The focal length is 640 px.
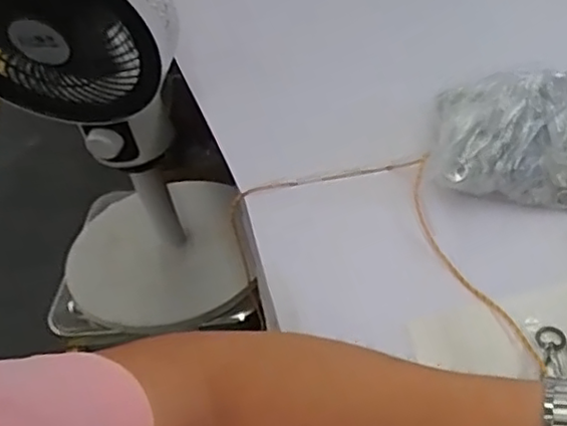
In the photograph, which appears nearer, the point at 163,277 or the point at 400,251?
the point at 400,251

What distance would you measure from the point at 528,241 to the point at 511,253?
2.2 centimetres

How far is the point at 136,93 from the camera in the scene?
71.9 centimetres

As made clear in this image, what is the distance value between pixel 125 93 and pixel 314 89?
28.07 inches

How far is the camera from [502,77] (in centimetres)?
58.0

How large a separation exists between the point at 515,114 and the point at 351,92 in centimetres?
85.8

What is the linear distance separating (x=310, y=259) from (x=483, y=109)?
208 mm

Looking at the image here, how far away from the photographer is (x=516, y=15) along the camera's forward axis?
3.858ft

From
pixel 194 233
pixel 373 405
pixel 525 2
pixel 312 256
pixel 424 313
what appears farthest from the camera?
pixel 525 2

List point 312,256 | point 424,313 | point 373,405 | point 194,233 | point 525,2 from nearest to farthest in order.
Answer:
point 373,405
point 424,313
point 312,256
point 194,233
point 525,2

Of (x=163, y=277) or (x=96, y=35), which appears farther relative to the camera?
(x=163, y=277)

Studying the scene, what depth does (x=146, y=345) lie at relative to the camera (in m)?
0.413

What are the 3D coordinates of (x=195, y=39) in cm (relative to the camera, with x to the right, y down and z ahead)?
(-14.8, -31.1, 120.6)

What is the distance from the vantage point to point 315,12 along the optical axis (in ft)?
4.040

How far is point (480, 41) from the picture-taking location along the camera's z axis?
4.088ft

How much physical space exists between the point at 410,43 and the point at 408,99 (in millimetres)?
135

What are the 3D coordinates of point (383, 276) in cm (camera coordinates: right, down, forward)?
(8.5, 5.4, 53.1)

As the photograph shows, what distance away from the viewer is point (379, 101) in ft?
4.517

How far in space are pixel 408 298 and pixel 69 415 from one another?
276 mm

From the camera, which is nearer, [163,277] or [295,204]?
[295,204]

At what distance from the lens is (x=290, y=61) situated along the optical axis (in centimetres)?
132.6

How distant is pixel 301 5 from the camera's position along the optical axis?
3.969ft

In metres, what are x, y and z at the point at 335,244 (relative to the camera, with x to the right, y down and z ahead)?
(0.047, 0.027, 0.559)
